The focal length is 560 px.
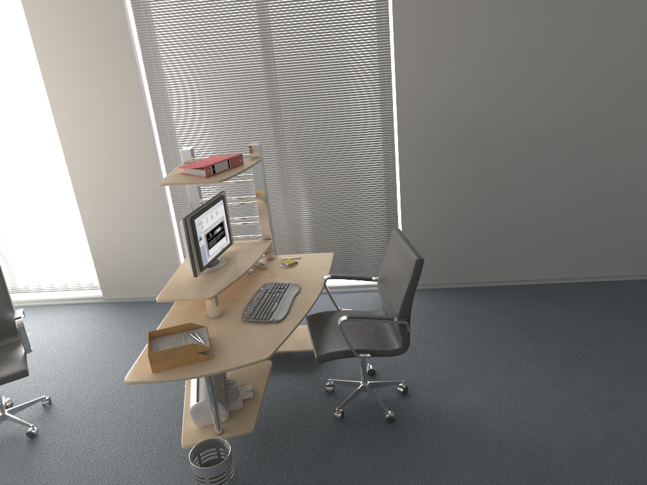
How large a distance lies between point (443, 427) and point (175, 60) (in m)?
3.34

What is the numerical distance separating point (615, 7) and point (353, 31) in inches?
73.3

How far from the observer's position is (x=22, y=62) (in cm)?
453

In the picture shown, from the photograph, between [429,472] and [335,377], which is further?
[335,377]

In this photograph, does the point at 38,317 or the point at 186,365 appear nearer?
the point at 186,365

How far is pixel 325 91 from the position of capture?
4.42 metres

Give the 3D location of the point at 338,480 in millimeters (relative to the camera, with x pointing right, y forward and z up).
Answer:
(80, 3021, -1283)

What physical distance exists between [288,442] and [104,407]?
1.36 meters

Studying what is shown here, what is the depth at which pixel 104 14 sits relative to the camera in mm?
4262

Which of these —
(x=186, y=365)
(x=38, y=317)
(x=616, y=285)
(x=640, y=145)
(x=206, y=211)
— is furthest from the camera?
(x=38, y=317)

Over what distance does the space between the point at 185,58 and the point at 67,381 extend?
261cm

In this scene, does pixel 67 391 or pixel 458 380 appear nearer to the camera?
pixel 458 380

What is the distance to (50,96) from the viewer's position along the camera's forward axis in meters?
4.55

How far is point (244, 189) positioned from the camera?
4802 mm

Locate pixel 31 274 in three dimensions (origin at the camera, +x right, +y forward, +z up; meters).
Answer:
(-2.76, 5.31, -0.30)

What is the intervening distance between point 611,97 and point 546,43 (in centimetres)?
66

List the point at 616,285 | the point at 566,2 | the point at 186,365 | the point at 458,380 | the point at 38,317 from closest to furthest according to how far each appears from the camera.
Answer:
the point at 186,365 → the point at 458,380 → the point at 566,2 → the point at 616,285 → the point at 38,317

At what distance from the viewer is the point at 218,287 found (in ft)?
10.8

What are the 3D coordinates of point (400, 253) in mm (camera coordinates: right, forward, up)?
(450, 3285, -65)

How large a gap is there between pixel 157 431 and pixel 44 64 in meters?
3.00

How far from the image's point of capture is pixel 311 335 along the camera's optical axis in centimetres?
339

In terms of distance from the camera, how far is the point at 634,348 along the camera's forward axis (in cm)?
385

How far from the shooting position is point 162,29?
14.2ft
